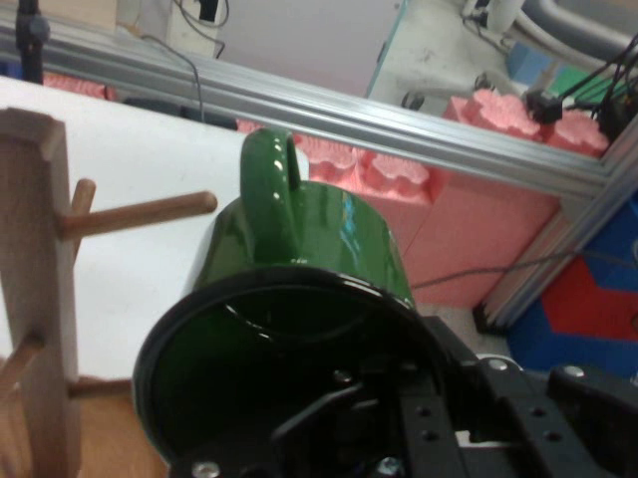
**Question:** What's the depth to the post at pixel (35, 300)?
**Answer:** ~25 centimetres

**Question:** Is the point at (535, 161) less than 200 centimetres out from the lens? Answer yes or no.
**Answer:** yes

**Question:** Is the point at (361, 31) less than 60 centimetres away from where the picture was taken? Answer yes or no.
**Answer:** no

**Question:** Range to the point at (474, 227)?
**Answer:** ~131 centimetres

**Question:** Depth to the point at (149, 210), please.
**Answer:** ~23 centimetres

